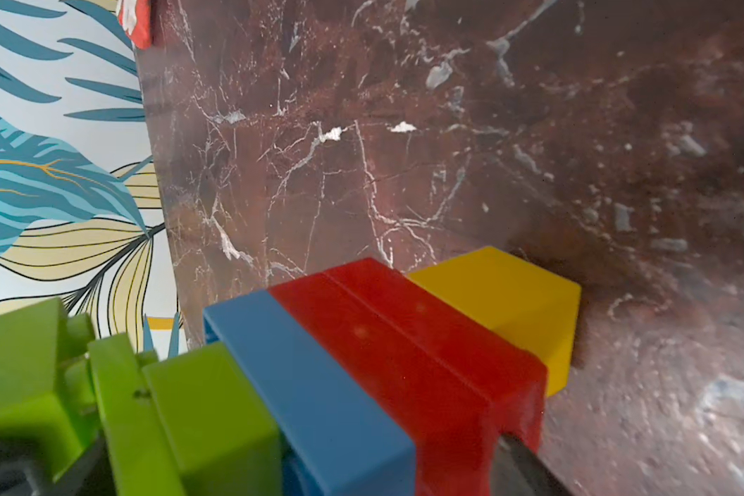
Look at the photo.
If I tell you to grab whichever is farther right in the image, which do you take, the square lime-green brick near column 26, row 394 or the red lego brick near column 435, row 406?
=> the red lego brick
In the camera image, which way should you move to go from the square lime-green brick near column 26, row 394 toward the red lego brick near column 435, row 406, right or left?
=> right
